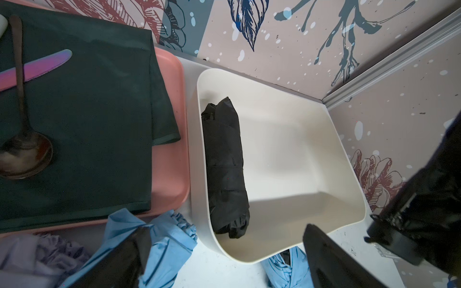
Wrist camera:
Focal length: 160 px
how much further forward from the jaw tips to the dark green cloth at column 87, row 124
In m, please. Roughly 0.124m.
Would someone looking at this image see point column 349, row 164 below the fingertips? No.
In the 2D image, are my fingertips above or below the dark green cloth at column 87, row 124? The fingertips appear below the dark green cloth at column 87, row 124 in the 2D image.
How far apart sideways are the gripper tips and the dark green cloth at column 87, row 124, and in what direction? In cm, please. Probably 17.2cm left.
